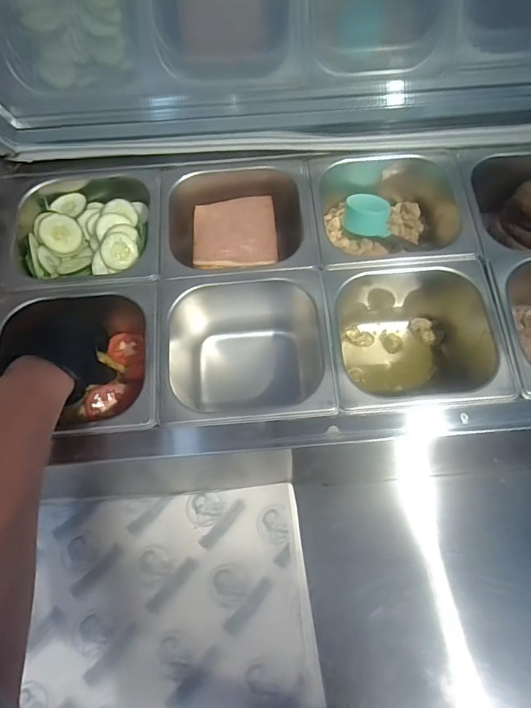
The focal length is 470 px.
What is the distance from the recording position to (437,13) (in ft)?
1.766

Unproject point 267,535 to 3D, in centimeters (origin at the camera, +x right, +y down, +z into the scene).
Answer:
(0.2, 20.1, 51.7)

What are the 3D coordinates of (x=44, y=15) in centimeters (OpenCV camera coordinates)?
(-25.5, -39.2, 53.9)

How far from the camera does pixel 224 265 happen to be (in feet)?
1.769

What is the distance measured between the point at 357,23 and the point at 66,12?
1.125 feet

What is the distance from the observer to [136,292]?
0.502 m

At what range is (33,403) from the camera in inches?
14.45

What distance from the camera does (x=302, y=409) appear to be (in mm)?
450

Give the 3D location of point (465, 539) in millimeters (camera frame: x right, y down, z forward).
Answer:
(227, 210, 528)

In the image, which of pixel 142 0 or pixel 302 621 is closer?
pixel 302 621

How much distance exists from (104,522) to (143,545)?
0.055m

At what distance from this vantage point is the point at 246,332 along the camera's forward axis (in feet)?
1.926

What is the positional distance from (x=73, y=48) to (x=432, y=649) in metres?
0.782

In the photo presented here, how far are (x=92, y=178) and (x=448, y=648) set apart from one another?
67.6 centimetres

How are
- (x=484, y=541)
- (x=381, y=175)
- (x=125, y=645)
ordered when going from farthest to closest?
(x=381, y=175), (x=484, y=541), (x=125, y=645)

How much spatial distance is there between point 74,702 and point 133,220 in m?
0.513

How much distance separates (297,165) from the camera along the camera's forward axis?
0.570 meters

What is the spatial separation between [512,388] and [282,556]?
0.960ft

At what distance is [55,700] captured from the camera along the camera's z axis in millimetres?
450

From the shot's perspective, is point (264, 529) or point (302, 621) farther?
point (264, 529)

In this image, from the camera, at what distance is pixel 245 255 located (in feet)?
1.781

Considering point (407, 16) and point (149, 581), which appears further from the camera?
point (407, 16)

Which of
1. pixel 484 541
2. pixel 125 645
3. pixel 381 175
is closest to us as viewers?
pixel 125 645
